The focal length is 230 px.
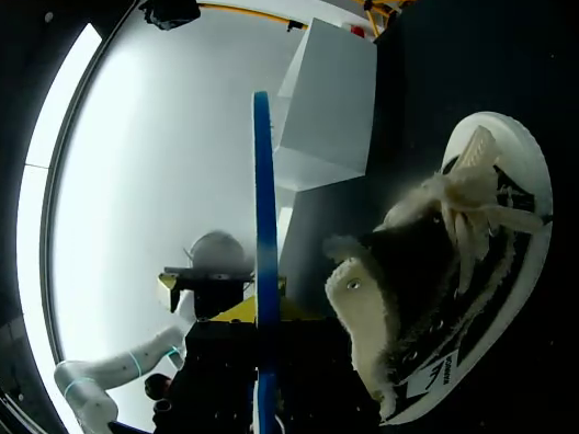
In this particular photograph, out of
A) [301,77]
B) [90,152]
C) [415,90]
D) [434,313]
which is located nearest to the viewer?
[434,313]

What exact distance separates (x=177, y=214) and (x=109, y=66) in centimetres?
152.4

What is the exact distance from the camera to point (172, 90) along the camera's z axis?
1.36 metres

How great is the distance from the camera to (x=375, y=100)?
0.34 meters

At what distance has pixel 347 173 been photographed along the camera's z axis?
368mm

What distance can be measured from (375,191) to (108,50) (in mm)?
2431

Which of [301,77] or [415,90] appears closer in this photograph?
[415,90]

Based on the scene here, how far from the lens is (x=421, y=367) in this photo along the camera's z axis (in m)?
0.09

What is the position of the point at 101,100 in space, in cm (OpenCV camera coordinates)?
(-150.3, -96.4, 123.2)

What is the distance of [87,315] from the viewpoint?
1261mm

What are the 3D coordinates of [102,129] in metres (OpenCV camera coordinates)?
(-1.433, -0.686, 1.265)

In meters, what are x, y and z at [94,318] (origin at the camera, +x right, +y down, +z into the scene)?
(-1.600, 0.867, 1.279)

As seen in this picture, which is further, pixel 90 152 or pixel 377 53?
pixel 90 152

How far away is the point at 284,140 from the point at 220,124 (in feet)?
4.39

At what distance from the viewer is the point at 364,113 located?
1.122ft

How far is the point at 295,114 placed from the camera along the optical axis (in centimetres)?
31.2

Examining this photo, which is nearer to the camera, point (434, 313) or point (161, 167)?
point (434, 313)

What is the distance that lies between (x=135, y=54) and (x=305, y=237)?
2057 mm

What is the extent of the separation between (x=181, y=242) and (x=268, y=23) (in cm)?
185.7

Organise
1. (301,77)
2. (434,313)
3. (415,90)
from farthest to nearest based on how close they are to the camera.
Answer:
1. (301,77)
2. (415,90)
3. (434,313)

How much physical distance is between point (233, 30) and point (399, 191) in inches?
75.68

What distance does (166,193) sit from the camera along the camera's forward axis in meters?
1.42

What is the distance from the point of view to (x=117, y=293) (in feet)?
4.41
